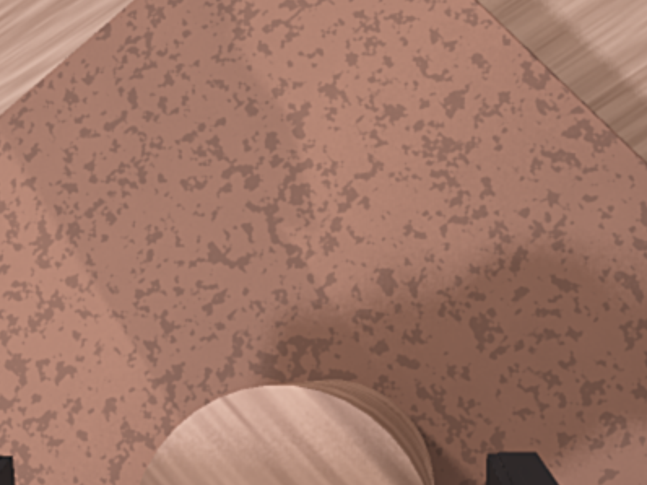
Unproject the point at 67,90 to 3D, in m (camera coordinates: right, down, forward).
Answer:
(-0.063, -0.037, 0.186)

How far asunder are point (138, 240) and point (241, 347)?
0.035 m

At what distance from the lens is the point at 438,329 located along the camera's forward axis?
0.165 metres

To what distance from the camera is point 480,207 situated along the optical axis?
168 mm

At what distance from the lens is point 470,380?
16.2 cm

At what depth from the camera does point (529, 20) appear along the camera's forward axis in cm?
20.1

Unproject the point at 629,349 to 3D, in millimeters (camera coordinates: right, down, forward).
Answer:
(63, 22, 159)

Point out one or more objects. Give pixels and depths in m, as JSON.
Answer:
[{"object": "box", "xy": [306, 243], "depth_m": 0.172}]

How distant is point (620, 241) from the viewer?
6.41 inches

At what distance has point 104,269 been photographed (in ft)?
0.580

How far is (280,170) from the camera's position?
175mm

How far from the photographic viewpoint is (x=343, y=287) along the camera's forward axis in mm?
169
